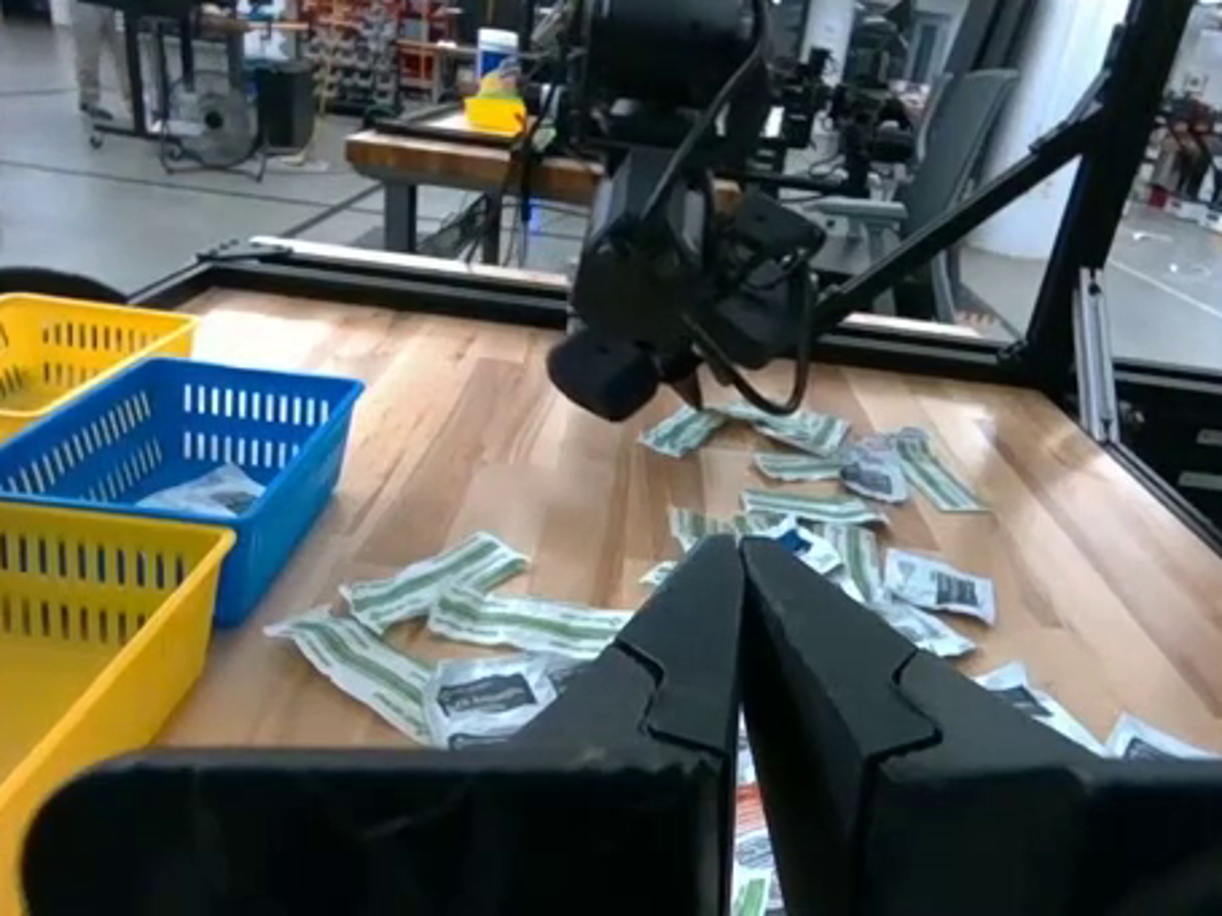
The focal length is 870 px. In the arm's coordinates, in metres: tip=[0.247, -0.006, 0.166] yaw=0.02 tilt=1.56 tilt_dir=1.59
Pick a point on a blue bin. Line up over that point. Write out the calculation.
Blue bin: pixel (183, 417)
Going straight down, the gripper lands: below the picture
Error right in the picture ~ -0.244 m
Error up in the picture ~ 0.330 m
Picture right, in the arm's axes = (cos(yaw), sin(yaw)) = (cos(0.02), sin(0.02)) = (1.000, 0.020)
Picture up, in the arm's axes = (-sin(yaw), cos(yaw)) = (-0.020, 1.000)
Move = error right * picture right + error up * picture up = -0.244 * (1.000, 0.020) + 0.330 * (-0.020, 1.000) = (-0.251, 0.325) m
Target = tip + move = (0.247, -0.006) + (-0.251, 0.325) = (-0.004, 0.319) m
Length of the move = sqrt((-0.251)**2 + 0.325**2) = 0.411 m
Lined up before moving (within 0.02 m)? 0.411 >= 0.02, so no
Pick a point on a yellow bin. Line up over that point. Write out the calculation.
Yellow bin: pixel (4, 619)
Going straight down, the gripper lands: below the picture
Error right in the picture ~ -0.236 m
Error up in the picture ~ 0.180 m
Picture right, in the arm's axes = (cos(yaw), sin(yaw)) = (cos(0.02), sin(0.02)) = (1.000, 0.020)
Picture up, in the arm's axes = (-sin(yaw), cos(yaw)) = (-0.020, 1.000)
Move = error right * picture right + error up * picture up = -0.236 * (1.000, 0.020) + 0.180 * (-0.020, 1.000) = (-0.240, 0.175) m
Target = tip + move = (0.247, -0.006) + (-0.240, 0.175) = (0.007, 0.169) m
Length of the move = sqrt((-0.240)**2 + 0.175**2) = 0.297 m
Lined up before moving (within 0.02 m)? 0.297 >= 0.02, so no
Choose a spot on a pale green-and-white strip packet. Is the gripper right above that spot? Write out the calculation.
Pale green-and-white strip packet: pixel (476, 565)
Going straight down, the gripper lands: below the picture
Error right in the picture ~ -0.078 m
Error up in the picture ~ 0.270 m
Picture right, in the arm's axes = (cos(yaw), sin(yaw)) = (cos(0.02), sin(0.02)) = (1.000, 0.020)
Picture up, in the arm's axes = (-sin(yaw), cos(yaw)) = (-0.020, 1.000)
Move = error right * picture right + error up * picture up = -0.078 * (1.000, 0.020) + 0.270 * (-0.020, 1.000) = (-0.083, 0.268) m
Target = tip + move = (0.247, -0.006) + (-0.083, 0.268) = (0.164, 0.262) m
Length of the move = sqrt((-0.083)**2 + 0.268**2) = 0.281 m
Lined up (within 0.02 m)? 0.281 >= 0.02, so no
